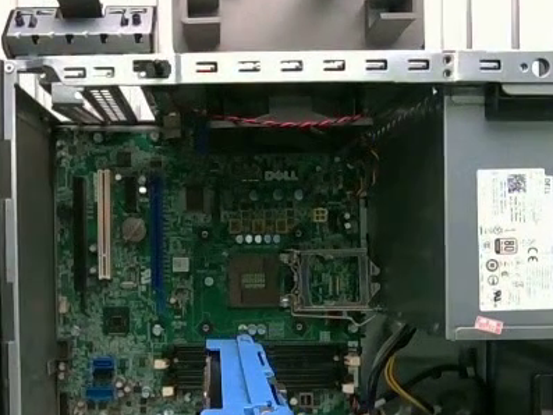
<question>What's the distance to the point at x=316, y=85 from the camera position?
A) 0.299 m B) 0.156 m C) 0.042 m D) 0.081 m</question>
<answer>A</answer>
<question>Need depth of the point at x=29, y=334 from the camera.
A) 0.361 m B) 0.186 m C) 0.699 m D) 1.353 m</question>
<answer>A</answer>
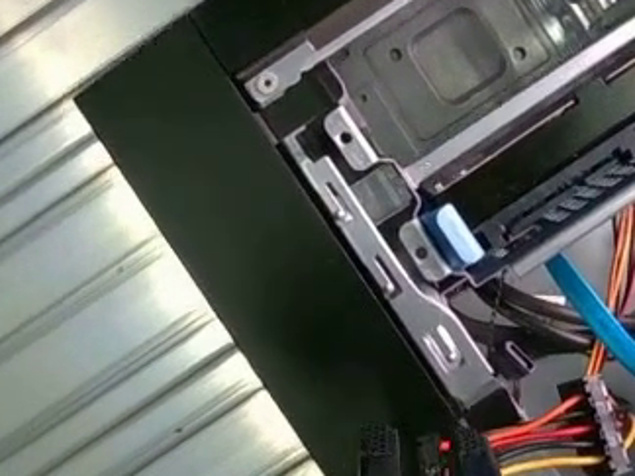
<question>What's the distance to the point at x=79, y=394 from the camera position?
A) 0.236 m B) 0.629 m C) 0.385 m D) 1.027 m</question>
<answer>C</answer>
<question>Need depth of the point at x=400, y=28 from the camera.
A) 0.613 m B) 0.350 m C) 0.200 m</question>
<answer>B</answer>
